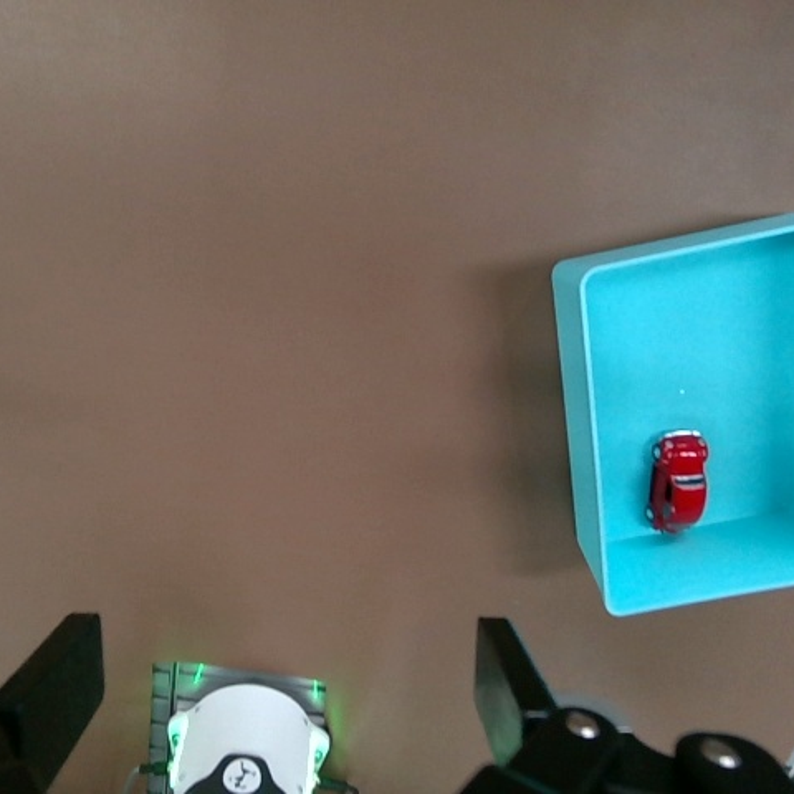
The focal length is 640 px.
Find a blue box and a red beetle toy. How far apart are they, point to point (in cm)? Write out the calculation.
Blue box: pixel (720, 331), depth ≈ 59.5 cm
Red beetle toy: pixel (675, 492), depth ≈ 61.3 cm
Difference in the image plane ≈ 15.6 cm
Depth difference = 61.3 - 59.5 = 1.8 cm
Straight-line distance = √(difference in the image plane² + depth difference²) = √(15.6² + 1.8²) = 15.7 cm
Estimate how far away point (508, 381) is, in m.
0.614
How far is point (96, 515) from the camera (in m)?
0.666
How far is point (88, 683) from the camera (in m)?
0.143
